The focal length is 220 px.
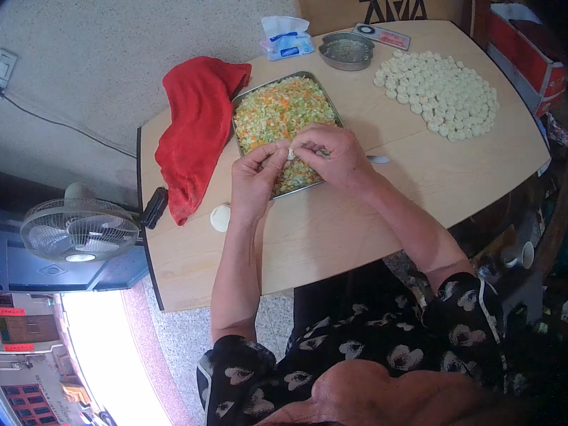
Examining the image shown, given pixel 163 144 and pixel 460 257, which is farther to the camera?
pixel 163 144

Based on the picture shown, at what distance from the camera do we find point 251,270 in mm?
357

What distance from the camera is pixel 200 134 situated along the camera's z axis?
0.428 m

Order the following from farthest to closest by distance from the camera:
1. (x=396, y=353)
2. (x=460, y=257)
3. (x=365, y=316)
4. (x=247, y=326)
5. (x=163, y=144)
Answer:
(x=163, y=144) > (x=365, y=316) > (x=247, y=326) > (x=460, y=257) > (x=396, y=353)

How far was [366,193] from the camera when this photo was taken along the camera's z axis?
0.949 feet

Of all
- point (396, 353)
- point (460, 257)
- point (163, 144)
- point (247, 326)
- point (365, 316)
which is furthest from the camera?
point (163, 144)

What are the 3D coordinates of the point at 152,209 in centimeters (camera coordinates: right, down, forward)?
(-32.2, -0.9, 46.6)

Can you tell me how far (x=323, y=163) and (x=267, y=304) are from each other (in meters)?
0.995

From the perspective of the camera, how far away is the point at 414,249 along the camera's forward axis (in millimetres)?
305

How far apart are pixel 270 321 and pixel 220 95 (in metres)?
1.089

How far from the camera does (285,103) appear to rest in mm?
351

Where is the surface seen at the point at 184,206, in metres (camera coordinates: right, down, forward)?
(-0.221, -0.014, 0.449)

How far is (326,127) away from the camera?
0.268 meters

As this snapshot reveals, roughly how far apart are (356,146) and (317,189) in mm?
140

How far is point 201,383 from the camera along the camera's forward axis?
259 mm

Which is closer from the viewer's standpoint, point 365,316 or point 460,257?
point 460,257

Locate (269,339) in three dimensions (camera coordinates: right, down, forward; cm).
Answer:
(-6.8, 71.4, 108.2)

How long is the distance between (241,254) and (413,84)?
0.498 meters

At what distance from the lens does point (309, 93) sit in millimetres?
385

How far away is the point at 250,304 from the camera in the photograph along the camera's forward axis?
0.354 metres

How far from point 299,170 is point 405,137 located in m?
0.228

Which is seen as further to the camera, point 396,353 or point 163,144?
point 163,144

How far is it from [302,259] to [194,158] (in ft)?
1.018
